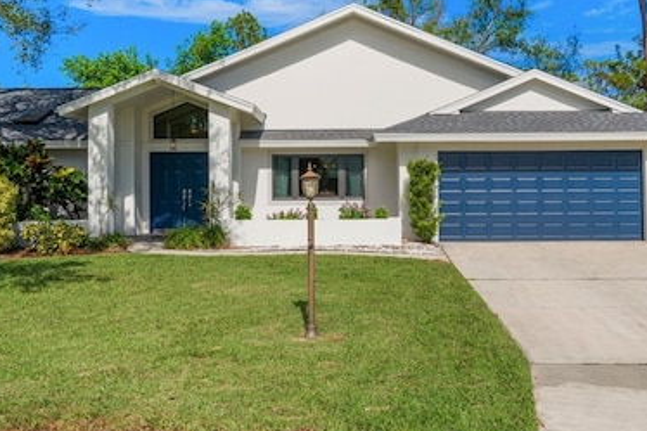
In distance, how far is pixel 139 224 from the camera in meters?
16.9

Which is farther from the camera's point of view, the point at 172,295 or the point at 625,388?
the point at 172,295

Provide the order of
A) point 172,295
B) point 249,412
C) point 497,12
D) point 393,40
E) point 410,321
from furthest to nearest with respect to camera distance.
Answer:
point 497,12 > point 393,40 > point 172,295 > point 410,321 > point 249,412

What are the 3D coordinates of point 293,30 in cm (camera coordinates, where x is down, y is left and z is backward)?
(-544, 88, -1722)

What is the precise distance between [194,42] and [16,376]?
35.9 meters

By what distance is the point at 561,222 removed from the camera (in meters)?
14.9

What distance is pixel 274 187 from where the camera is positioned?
17.2 metres

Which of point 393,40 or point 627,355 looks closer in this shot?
point 627,355

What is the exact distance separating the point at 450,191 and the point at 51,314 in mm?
10162

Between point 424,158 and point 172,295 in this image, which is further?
point 424,158

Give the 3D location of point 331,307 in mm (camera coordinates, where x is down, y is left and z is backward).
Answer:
(1175, -112, -7816)

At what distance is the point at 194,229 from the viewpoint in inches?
580

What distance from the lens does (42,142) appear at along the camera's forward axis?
589 inches

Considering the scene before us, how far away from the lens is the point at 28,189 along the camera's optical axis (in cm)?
1484

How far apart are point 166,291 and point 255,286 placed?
1296 mm

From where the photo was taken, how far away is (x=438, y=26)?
32.0 m

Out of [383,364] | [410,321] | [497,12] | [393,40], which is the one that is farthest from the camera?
[497,12]

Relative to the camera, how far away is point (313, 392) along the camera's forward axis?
4809mm

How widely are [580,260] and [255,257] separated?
21.9ft

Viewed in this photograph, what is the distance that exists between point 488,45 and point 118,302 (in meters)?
28.6

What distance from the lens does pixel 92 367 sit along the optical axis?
5.55 meters

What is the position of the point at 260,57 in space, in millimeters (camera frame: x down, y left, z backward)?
(-4751, 1886, -17778)

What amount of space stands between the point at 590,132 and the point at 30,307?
12.5 m
